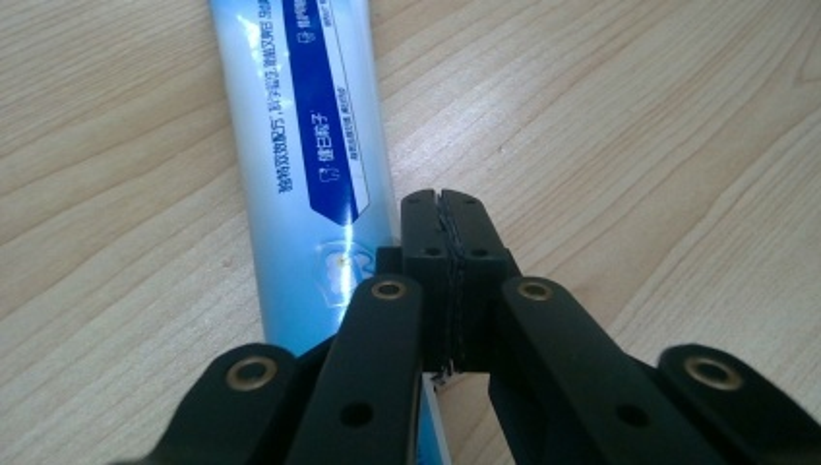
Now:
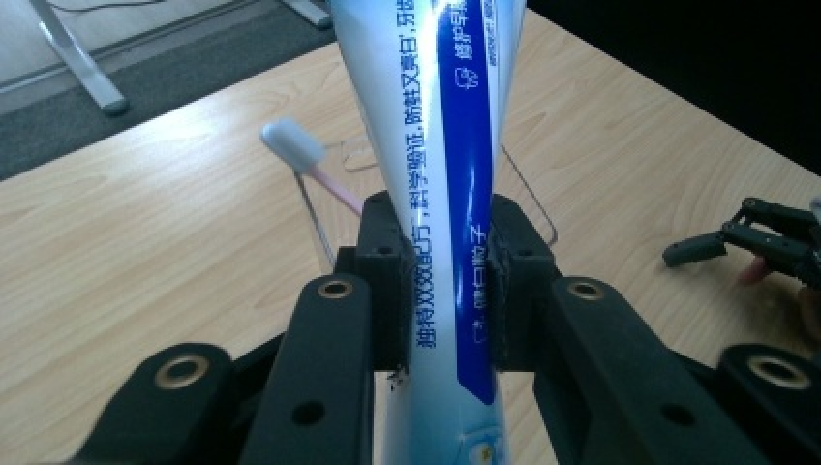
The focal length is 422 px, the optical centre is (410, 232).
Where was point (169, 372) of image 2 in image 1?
on the gripper
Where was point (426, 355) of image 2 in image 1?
moved
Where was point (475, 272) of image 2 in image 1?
moved
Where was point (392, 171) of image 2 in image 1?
moved
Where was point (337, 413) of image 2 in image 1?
on the gripper
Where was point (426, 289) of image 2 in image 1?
moved
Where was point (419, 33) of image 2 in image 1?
moved
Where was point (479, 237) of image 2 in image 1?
moved
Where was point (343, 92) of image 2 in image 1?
out of view
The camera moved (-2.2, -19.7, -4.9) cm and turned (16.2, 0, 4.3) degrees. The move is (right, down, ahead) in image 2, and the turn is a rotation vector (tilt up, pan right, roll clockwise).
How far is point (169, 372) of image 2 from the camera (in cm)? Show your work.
Match in image 1: it moves with the camera, so can't triangulate
Depth ≈ 5.9 cm
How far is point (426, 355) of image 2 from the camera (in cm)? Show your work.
Match in image 1: it moved, so can't triangulate
Depth ≈ 8.6 cm
